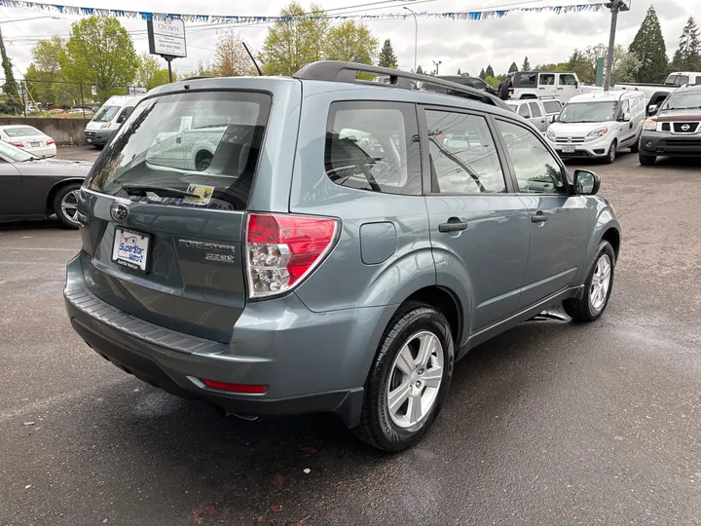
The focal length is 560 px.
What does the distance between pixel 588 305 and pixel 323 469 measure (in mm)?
2914

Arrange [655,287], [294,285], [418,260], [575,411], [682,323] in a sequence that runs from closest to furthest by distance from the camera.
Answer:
[294,285] → [418,260] → [575,411] → [682,323] → [655,287]

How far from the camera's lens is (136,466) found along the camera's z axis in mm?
2715

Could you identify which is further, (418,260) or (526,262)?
(526,262)

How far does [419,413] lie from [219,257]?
136 centimetres

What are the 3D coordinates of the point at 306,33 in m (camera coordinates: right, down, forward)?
(-3.54, -18.32, 44.62)

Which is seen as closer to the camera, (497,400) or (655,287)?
(497,400)

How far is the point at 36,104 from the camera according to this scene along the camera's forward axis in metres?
31.9

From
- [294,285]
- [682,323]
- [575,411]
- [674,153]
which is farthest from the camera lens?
[674,153]

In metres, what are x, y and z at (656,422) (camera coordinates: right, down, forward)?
(1.74, 0.91, 3.18)

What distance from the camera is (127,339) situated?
2.53 m

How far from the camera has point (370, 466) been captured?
2.75 metres

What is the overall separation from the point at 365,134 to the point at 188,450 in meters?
1.82

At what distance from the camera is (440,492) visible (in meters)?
2.55

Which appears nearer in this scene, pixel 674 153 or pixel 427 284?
pixel 427 284

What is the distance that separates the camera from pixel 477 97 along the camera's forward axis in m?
3.61

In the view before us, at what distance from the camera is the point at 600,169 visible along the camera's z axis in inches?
584

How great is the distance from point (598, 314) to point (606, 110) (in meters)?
12.8

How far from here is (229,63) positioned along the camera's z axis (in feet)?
155

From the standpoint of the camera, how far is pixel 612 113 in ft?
51.0

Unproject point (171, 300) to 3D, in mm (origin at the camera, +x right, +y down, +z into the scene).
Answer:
(-789, 166, 2467)

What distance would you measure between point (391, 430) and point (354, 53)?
51569 mm

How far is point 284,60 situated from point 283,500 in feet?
155
